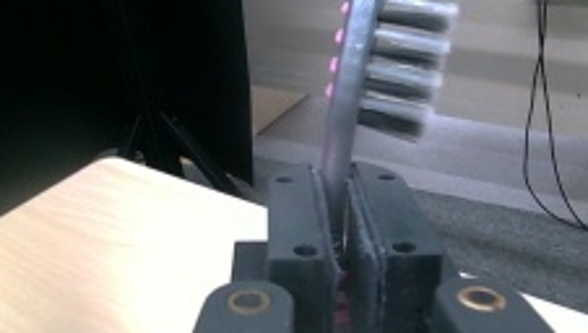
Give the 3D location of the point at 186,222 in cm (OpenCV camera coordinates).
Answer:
(-10.8, 5.6, 56.4)

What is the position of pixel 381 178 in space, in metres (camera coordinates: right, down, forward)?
(0.016, 0.002, 0.106)

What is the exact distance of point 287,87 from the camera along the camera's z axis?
1844mm

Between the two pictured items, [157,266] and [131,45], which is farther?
[131,45]

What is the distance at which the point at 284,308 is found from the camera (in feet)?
0.226

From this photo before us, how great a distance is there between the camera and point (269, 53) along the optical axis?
181.6 centimetres

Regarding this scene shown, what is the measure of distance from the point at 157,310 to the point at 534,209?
1376 millimetres

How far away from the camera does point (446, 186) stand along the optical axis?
1736 mm

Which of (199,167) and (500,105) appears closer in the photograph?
(500,105)

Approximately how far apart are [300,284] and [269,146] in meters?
1.995

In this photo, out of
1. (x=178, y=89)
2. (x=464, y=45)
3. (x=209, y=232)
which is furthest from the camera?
(x=178, y=89)

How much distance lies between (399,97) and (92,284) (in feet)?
1.513

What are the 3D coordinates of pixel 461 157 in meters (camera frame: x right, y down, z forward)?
(0.493, -0.026, 1.678)

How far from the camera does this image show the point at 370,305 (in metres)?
0.081

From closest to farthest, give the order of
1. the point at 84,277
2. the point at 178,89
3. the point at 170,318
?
the point at 170,318 < the point at 84,277 < the point at 178,89

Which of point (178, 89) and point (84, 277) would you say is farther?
point (178, 89)

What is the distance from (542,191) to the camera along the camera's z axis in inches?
61.87

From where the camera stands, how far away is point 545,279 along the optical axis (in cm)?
138.2

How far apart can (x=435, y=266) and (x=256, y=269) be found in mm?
27

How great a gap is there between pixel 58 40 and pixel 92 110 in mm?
221

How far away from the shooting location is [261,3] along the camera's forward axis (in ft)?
5.694

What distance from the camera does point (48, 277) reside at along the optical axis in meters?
0.513

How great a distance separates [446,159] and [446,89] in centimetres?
26.5
